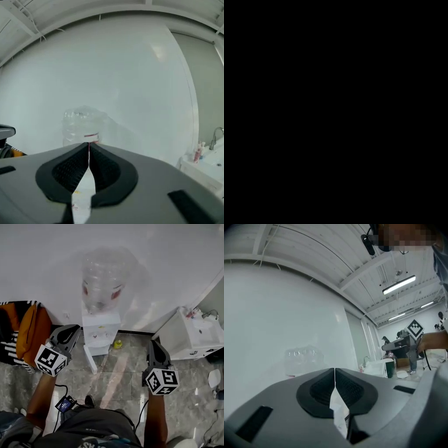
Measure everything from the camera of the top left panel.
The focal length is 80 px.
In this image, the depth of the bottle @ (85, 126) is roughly 450 millimeters.
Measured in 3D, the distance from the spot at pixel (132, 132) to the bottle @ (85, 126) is 446 millimeters.
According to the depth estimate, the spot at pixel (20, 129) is 774 millimeters from the camera.
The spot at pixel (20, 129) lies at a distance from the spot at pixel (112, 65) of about 1562 millimeters.
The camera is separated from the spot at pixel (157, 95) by 746 millimeters.
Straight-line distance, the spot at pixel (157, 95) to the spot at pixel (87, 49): 902 millimeters.
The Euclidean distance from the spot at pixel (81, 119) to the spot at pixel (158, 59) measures 939 millimeters.
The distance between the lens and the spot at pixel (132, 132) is 740 millimeters.
